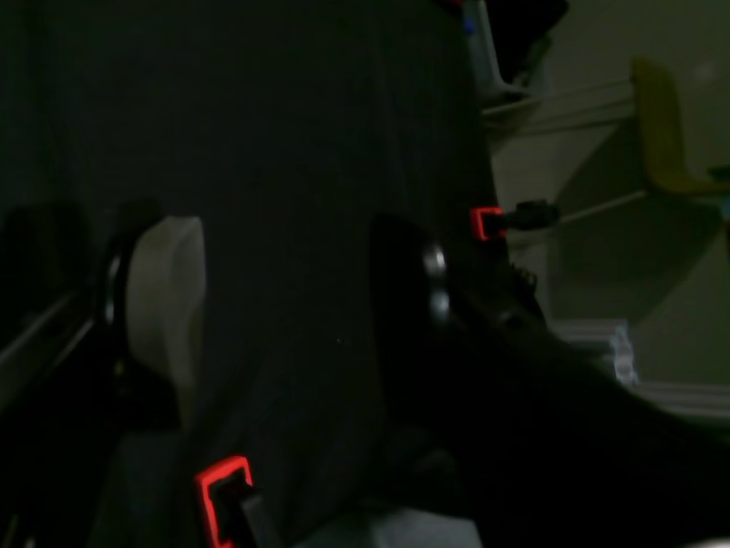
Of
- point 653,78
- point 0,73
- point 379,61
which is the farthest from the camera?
point 653,78

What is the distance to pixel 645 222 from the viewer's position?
62.41 inches

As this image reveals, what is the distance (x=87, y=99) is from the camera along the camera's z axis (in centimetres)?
20.8

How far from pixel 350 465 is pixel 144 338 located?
25.0 cm

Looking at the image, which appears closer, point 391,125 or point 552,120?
point 391,125

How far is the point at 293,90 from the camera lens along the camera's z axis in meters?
0.310

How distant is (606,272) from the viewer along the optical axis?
5.427 feet

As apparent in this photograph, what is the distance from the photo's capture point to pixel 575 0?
5.305 feet

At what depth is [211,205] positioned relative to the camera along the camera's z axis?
10.05 inches

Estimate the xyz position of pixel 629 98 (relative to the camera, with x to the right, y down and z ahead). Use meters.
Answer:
(0.742, -0.507, 1.563)

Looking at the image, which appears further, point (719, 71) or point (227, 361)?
point (719, 71)

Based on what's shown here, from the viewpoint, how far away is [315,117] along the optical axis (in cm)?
32.2

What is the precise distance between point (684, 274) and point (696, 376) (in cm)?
28.8

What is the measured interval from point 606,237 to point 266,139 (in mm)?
1557

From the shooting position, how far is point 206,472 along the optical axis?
9.14 inches

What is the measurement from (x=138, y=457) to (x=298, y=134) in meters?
0.204

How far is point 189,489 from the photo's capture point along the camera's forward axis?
0.227 metres

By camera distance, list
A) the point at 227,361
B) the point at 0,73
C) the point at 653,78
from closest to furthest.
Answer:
the point at 0,73
the point at 227,361
the point at 653,78

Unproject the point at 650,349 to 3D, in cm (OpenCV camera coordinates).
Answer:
(81.3, 21.9, 162.0)

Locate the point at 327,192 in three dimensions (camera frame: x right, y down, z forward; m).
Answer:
(-0.026, -0.053, 0.323)

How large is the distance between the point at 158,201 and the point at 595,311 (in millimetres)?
1660

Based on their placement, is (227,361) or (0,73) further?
(227,361)
